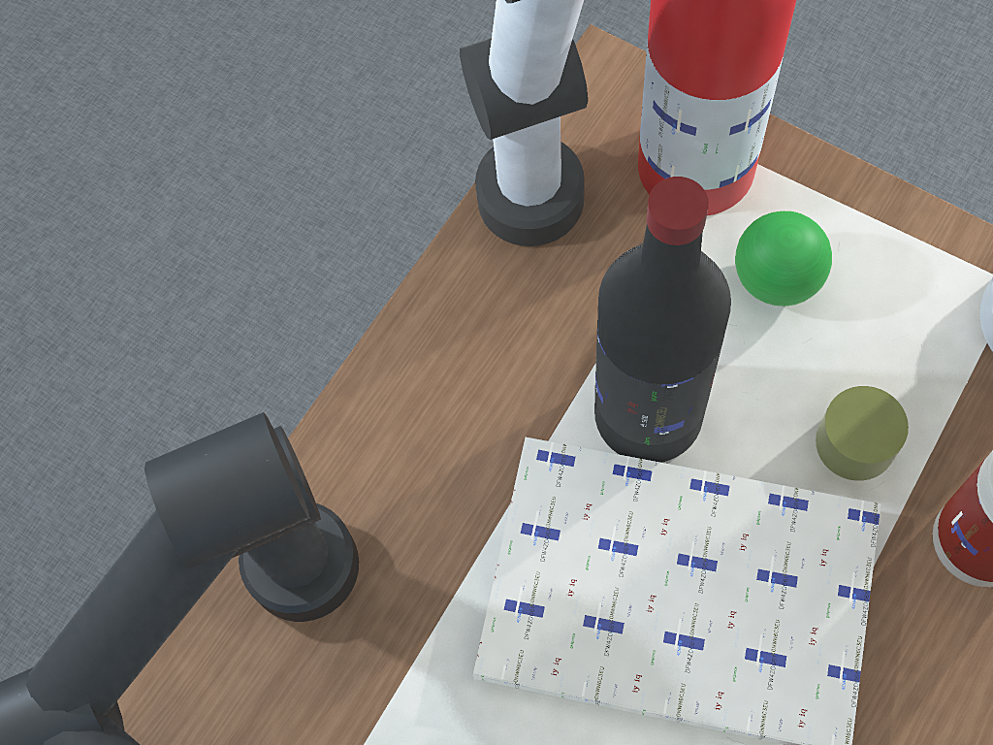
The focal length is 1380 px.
[request] Which one is less deep in the scene, the spot at pixel (819, 128) or the cylinder near (861, 433)? Answer in a sentence.
[reply] In the depth comparison of the spot at pixel (819, 128) and the cylinder near (861, 433), the closer one is the cylinder near (861, 433).
[request] Please report the distance between the lens and the spot at pixel (320, 608). Answer in a sentence.
[reply] The depth at the spot at pixel (320, 608) is 90.1 cm.
[request] The bottle near (660, 330) or the book near (682, 595): which one is nearer the camera? Answer in a sentence.
[reply] Between the bottle near (660, 330) and the book near (682, 595), the one closer to the camera is the bottle.
[request] camera to the spot at pixel (498, 98) distance pls
Answer in a sentence.
[reply] The depth of the spot at pixel (498, 98) is 85.4 cm.
[request] From the camera's point of view, is the ball near (784, 258) more than 200 cm away? Answer yes or no.
[reply] No
[request] How far away does the spot at pixel (656, 240) sit from the point where this was shot? Answer in a sentence.
[reply] The spot at pixel (656, 240) sits 70.3 cm from the camera.
